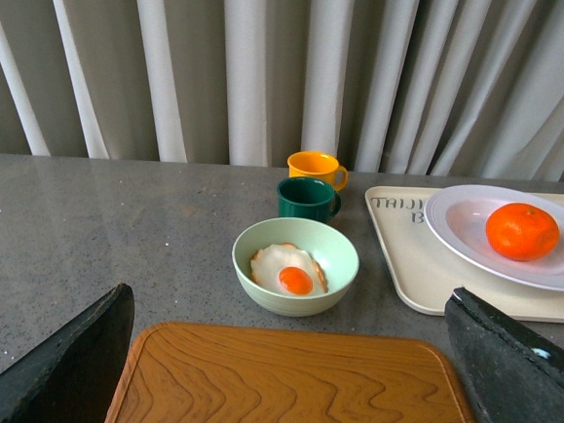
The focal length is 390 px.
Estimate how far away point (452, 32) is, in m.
0.55
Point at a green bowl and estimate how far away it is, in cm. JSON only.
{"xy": [335, 253], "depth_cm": 43.0}
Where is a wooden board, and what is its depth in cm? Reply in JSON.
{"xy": [199, 383], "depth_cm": 32.3}
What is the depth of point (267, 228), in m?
0.45
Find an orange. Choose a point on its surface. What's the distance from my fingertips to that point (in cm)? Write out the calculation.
Where the fingertips would meet: at (285, 298), depth ≈ 10.2 cm
Orange: at (521, 232), depth ≈ 44.3 cm
Forward = object depth - fingertip depth = 44.3 - 10.2 = 34.1 cm
Right of the fingertips ≈ 30.2 cm
Down from the fingertips ≈ -0.2 cm
Total distance = √(forward² + right² + down²) = √(34.1² + 30.2² + (-0.2)²) = 45.6 cm
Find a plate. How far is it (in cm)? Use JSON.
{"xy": [457, 211], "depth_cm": 55.6}
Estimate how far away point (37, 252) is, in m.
0.49
